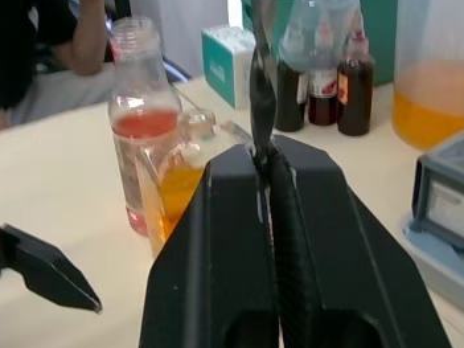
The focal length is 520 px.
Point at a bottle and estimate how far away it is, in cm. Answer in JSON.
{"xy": [356, 73], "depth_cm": 58.6}
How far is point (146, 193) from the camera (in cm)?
40.1
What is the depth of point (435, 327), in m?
0.060
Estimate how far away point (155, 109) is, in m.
0.428
